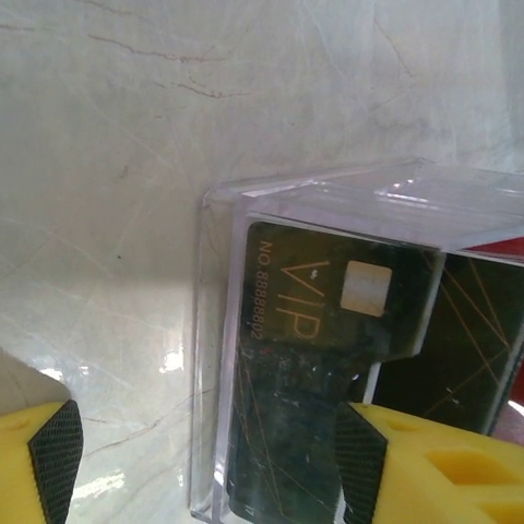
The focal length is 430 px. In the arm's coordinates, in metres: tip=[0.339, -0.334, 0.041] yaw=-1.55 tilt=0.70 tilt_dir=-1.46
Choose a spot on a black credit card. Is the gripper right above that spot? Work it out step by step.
Black credit card: pixel (335, 302)
Where the gripper would land: (156, 382)
Gap right in the image ≈ 0.028 m
Gap up in the image ≈ 0.023 m
Image right, in the arm's axes = (cos(yaw), sin(yaw)) = (cos(-1.55), sin(-1.55)) = (0.021, -1.000)
Image up, in the arm's axes = (-sin(yaw), cos(yaw)) = (1.000, 0.021)
Move = gap right × image right + gap up × image up = 0.028 × (0.021, -1.000) + 0.023 × (1.000, 0.021) = (0.024, -0.028) m
Target = tip + move = (0.339, -0.334) + (0.024, -0.028) = (0.363, -0.362) m
Distance to move = √(0.024² + (-0.028)²) = 0.037 m
Lined up (within 0.02 m)? 0.037 ≥ 0.02, so no
